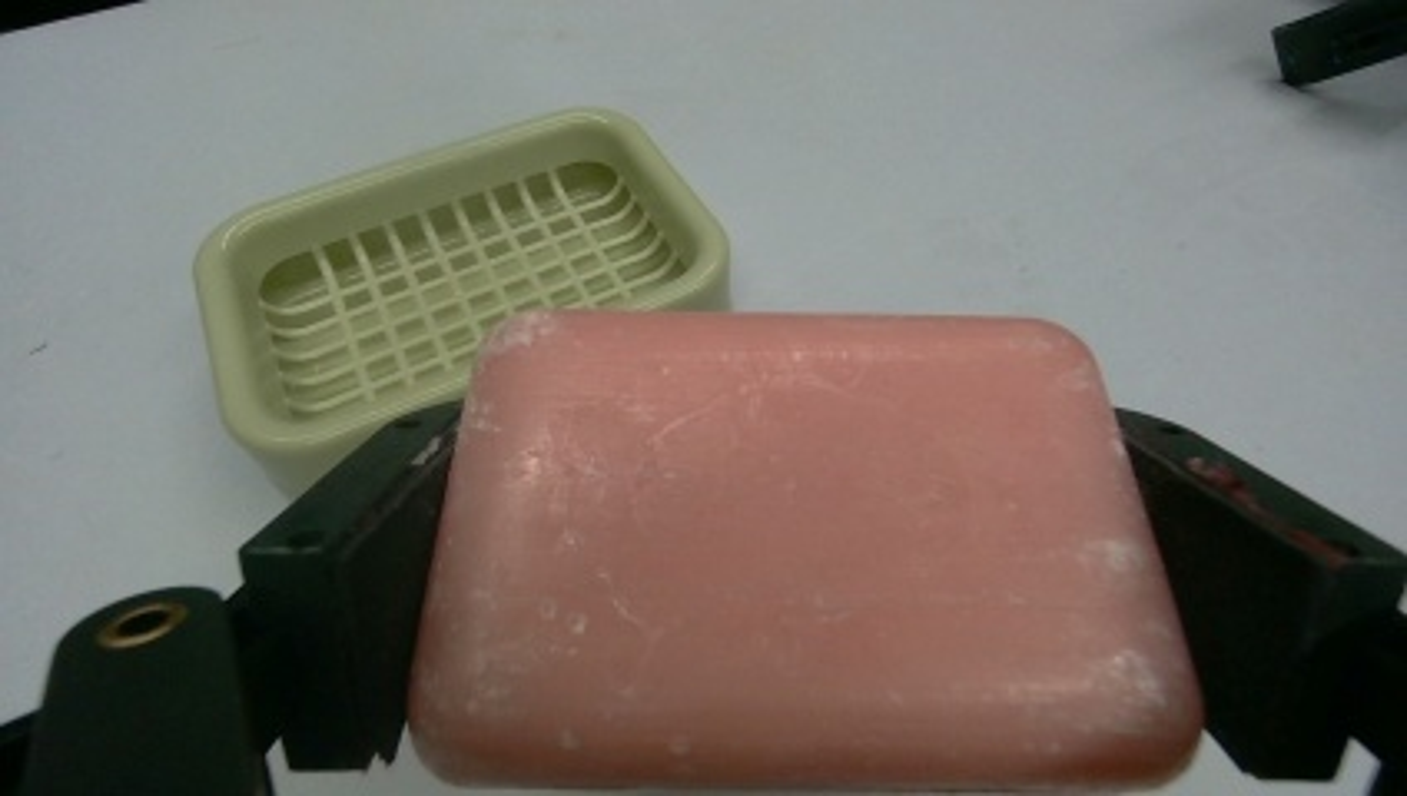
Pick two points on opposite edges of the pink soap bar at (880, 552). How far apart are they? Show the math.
Physical size: about 7.0 cm
Opposite edges: (438, 547), (1154, 556)
Size in the image = sqrt((1154 - 438)^2 + (556 - 547)^2) = 716 px
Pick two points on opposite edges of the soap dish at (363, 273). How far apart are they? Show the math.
Physical size: about 11.9 cm
Opposite edges: (215, 375), (675, 176)
Size in the image = sqrt((675 - 215)^2 + (375 - 176)^2) = 501 px
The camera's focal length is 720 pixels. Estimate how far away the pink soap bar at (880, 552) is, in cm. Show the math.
Depth = focal length * physical size / size in the image = 720 * 7.0 / 716 = 7.0 cm
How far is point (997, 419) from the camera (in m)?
0.07
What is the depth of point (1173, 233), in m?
0.23
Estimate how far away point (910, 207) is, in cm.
23.4
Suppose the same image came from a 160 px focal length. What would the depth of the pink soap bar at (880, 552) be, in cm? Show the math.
Depth = focal length * physical size / size in the image = 160 * 7.0 / 716 = 1.6 cm
